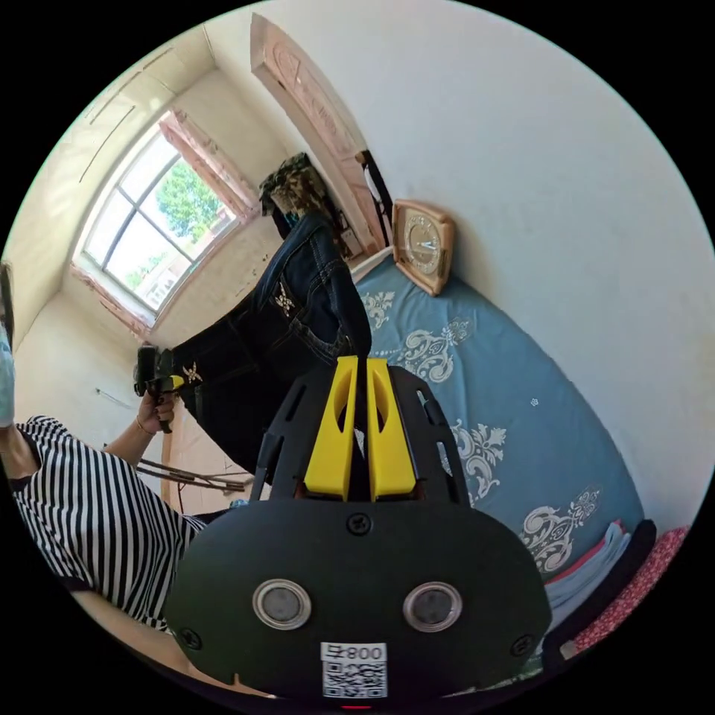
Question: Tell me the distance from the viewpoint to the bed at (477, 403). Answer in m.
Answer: 0.477 metres

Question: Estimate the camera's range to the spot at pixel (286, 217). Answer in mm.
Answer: 1485 millimetres

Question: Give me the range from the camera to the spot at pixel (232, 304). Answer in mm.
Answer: 2390 millimetres

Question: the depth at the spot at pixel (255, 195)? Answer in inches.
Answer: 61.1 inches

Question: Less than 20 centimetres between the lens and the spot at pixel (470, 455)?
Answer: no

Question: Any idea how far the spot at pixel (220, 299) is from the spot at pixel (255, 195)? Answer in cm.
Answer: 134.7 centimetres

